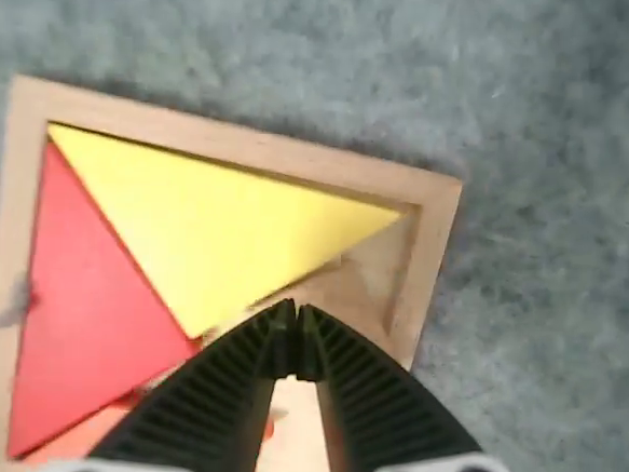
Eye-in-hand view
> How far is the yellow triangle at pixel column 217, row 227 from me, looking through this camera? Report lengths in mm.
138
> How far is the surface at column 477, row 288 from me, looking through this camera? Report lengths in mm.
146
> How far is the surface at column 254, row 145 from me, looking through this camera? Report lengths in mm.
135
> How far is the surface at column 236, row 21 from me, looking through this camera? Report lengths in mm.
134
